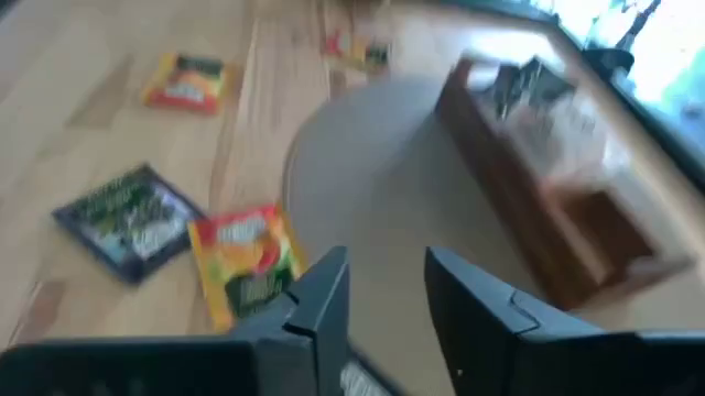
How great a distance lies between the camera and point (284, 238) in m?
0.250

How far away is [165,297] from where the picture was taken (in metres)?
0.210

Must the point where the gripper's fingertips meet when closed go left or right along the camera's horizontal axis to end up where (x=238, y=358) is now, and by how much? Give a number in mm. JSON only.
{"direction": "left", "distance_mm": 22}

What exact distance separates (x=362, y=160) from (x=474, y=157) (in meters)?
0.107

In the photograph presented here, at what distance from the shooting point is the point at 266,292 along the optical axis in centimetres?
22.3

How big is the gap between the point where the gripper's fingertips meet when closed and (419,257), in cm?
16.2

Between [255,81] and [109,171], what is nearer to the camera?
[109,171]

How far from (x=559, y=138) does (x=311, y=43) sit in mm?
295

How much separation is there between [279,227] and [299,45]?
0.261 m

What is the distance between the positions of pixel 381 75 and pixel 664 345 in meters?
0.413

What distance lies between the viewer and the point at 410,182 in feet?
1.032

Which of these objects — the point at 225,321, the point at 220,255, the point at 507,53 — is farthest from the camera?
the point at 507,53

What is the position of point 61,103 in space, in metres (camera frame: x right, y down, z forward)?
(-0.241, -0.077, 0.286)

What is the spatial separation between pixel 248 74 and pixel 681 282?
1.460 feet

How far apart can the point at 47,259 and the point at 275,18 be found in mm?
368

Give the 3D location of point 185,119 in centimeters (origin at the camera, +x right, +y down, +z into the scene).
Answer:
(-14.9, -6.9, 30.5)

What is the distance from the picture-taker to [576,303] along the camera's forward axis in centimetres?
24.6

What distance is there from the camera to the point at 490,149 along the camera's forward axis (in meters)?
0.315

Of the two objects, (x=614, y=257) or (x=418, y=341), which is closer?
(x=418, y=341)

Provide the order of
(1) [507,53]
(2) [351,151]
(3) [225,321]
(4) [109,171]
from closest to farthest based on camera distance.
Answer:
(3) [225,321], (4) [109,171], (2) [351,151], (1) [507,53]

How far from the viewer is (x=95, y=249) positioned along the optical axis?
217 mm

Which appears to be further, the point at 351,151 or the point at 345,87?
the point at 345,87

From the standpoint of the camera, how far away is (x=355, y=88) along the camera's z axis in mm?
388

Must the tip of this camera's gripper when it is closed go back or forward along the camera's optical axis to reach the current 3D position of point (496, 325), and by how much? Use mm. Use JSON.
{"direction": "back", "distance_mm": 46}

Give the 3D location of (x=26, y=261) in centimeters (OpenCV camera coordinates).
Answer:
(-19.4, 3.6, 20.6)

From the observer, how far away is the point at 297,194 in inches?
10.99

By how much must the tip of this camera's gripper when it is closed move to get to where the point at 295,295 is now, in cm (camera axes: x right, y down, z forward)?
(-2.3, 0.1, -3.8)
